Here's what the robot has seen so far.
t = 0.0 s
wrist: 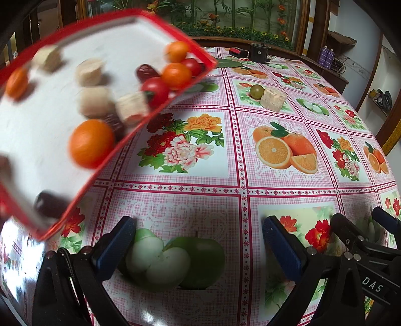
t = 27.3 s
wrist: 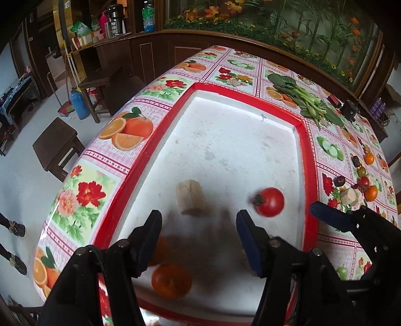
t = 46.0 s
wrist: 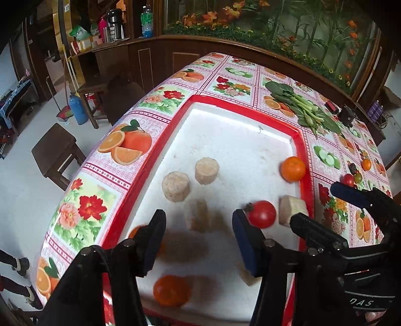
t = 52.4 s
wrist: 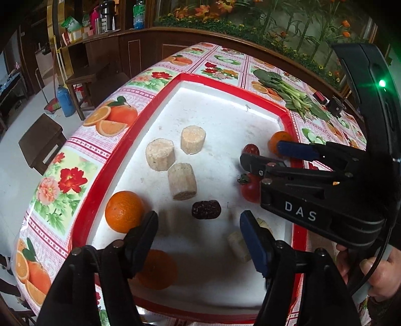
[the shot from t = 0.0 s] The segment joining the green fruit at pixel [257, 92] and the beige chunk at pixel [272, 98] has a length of 3.0 cm.
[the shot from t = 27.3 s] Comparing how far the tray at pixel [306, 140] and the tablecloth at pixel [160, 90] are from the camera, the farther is the tablecloth.
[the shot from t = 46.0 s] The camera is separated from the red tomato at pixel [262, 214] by 14.3 cm.
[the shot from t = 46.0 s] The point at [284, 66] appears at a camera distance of 80.8 cm.
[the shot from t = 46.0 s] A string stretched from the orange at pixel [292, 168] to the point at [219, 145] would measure 10.9 cm.
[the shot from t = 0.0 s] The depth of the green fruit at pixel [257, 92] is 19.9 cm.
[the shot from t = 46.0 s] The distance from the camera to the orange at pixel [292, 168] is 17.7 cm.
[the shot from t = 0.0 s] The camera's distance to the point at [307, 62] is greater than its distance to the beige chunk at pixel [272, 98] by 60.3 cm.
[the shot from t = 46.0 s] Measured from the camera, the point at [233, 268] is 13.5 cm away.
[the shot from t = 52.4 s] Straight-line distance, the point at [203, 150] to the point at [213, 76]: 21.9 cm.
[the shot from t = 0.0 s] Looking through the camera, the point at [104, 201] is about 12.0 cm away.
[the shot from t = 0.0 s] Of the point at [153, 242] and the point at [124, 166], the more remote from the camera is the point at [124, 166].
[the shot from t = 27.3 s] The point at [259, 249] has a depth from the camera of 7.3 cm.
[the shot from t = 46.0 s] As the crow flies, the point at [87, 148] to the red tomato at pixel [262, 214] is 144.9 cm.
